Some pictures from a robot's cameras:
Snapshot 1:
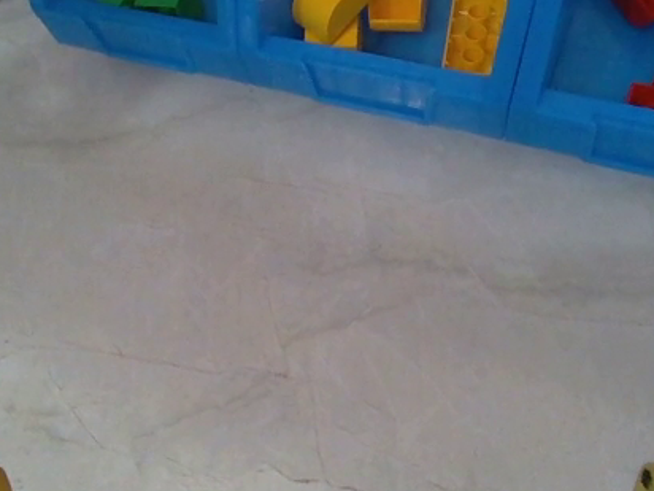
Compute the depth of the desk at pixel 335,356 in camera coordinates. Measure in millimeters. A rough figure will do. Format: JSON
{"estimate_mm": 327}
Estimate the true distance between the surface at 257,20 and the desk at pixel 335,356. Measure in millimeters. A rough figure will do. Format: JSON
{"estimate_mm": 187}
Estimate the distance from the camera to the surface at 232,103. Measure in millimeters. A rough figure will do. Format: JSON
{"estimate_mm": 407}
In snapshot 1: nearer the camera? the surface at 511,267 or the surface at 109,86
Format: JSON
{"estimate": "surface at 511,267"}
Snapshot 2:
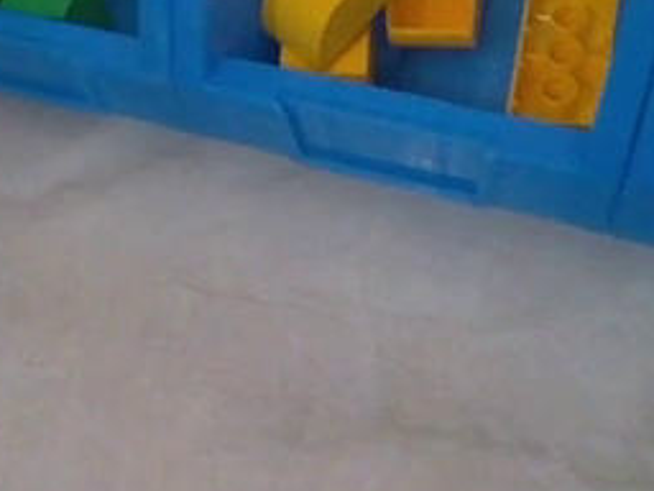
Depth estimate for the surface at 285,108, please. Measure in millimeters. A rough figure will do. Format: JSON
{"estimate_mm": 344}
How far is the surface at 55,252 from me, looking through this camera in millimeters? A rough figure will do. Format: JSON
{"estimate_mm": 391}
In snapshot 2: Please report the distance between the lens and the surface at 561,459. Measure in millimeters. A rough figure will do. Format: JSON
{"estimate_mm": 323}
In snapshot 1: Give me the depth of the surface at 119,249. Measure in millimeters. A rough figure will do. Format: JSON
{"estimate_mm": 376}
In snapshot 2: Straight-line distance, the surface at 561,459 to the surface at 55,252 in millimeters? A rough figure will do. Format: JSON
{"estimate_mm": 205}
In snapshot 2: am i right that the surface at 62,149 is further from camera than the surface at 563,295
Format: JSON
{"estimate": true}
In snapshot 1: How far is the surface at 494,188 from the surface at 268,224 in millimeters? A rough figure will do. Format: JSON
{"estimate_mm": 130}
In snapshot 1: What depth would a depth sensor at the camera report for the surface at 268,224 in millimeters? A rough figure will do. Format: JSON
{"estimate_mm": 366}
